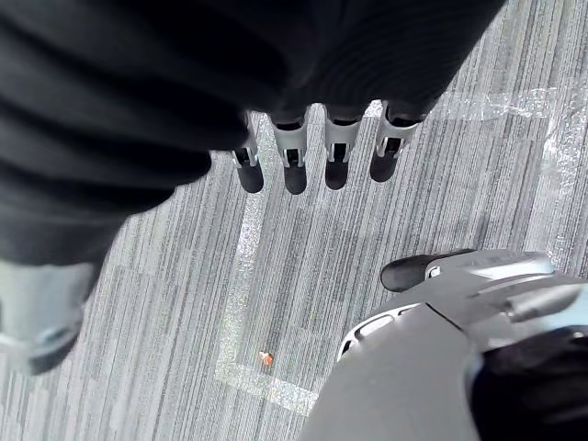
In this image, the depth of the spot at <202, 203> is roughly 733 mm.
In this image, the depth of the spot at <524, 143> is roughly 495 mm.
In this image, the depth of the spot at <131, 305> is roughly 794 mm.
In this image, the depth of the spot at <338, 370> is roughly 145 mm.
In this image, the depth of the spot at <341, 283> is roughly 590 mm.
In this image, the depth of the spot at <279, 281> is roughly 641 mm.
